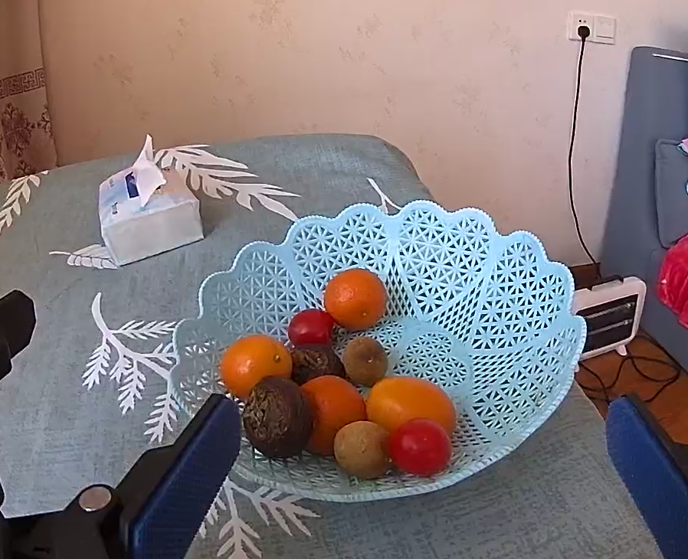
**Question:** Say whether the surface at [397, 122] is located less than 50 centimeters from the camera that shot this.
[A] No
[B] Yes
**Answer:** [A]

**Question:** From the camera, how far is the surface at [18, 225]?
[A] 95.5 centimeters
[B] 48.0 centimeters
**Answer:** [B]

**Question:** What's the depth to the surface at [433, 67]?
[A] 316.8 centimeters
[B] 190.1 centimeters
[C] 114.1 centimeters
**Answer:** [C]

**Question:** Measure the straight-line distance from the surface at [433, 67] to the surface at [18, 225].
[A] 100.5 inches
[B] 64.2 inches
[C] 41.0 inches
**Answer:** [C]

